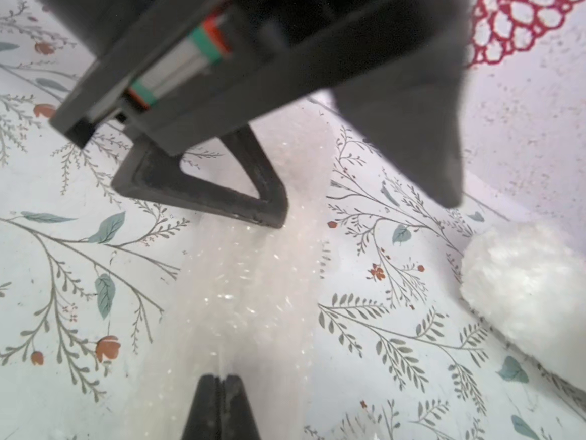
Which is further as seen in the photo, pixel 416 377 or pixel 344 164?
pixel 344 164

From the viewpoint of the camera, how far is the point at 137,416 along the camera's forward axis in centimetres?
14.6

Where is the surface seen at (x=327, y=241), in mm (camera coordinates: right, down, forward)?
(24, 15, 280)

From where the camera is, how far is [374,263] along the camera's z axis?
293 millimetres

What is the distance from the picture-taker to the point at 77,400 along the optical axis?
136mm

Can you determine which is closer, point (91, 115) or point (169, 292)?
point (91, 115)

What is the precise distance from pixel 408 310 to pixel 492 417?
0.075 meters

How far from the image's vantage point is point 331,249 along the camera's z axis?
0.277 m

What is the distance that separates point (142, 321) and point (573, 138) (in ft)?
1.602

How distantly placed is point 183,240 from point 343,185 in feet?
0.576

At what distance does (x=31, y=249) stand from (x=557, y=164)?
0.539 meters

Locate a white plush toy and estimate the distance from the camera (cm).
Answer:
(558,295), 25.8 cm

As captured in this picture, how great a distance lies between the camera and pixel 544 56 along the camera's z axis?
39.9cm

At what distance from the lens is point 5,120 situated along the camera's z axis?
0.616 ft

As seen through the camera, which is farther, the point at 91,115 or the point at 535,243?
the point at 535,243

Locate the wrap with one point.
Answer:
(244, 285)

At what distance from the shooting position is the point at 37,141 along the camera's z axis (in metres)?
0.192

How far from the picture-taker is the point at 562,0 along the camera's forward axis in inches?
14.53

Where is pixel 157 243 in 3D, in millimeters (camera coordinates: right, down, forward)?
(-85, 14, 199)
